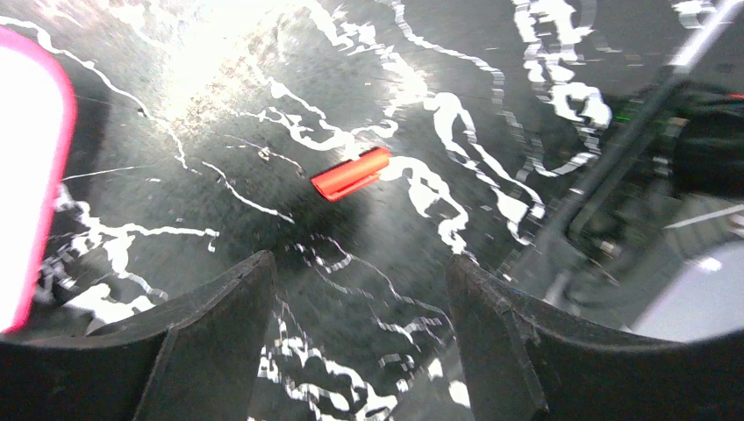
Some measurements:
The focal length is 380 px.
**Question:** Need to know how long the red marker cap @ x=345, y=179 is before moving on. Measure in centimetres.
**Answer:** approximately 4.2 centimeters

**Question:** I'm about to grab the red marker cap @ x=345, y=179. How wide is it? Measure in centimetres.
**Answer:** approximately 1.6 centimeters

